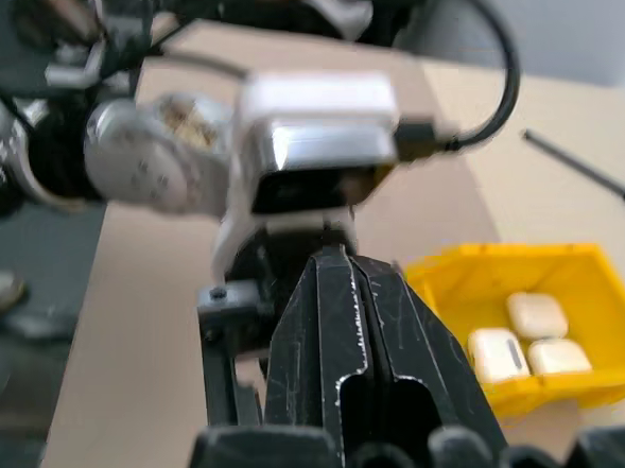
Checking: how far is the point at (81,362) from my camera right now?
28.6 centimeters
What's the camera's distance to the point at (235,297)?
14.4 centimeters
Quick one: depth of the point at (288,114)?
11.8 centimeters
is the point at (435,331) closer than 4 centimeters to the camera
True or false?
False
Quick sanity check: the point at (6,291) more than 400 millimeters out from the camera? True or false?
True
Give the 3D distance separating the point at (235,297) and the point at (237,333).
1.2 centimeters
